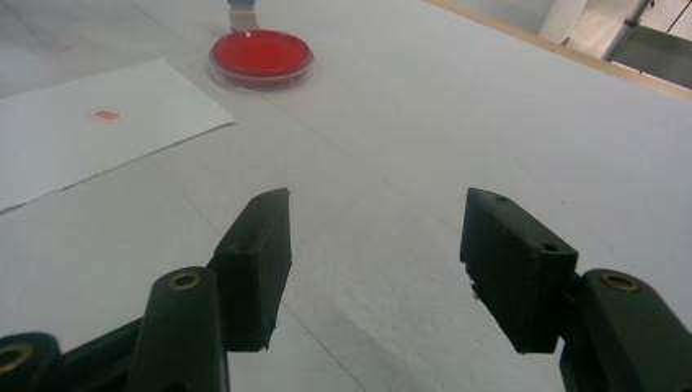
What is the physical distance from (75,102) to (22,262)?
12.7cm

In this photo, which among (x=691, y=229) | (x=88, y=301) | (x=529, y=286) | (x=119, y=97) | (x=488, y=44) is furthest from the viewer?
(x=488, y=44)

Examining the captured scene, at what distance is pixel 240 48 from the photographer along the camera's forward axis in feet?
0.911

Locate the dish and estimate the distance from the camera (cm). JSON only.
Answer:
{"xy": [263, 56], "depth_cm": 27.3}

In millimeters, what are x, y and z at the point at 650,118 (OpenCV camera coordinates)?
(254, -64, 293)

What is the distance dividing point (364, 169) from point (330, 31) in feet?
0.668

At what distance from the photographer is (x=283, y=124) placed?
0.771 ft

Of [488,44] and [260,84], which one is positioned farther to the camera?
[488,44]

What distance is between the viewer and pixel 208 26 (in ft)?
1.085

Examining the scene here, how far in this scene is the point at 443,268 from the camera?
0.553 feet

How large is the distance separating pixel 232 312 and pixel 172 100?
21.4 cm

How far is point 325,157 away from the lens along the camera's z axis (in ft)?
0.710

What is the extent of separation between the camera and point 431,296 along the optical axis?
0.157m

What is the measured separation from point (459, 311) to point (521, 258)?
0.296ft

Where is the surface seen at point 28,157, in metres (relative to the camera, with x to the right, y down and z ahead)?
(-0.172, -0.021, 0.191)

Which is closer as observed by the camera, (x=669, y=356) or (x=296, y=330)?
(x=669, y=356)

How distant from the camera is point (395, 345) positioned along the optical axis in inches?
5.53

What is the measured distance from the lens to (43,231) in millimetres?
161
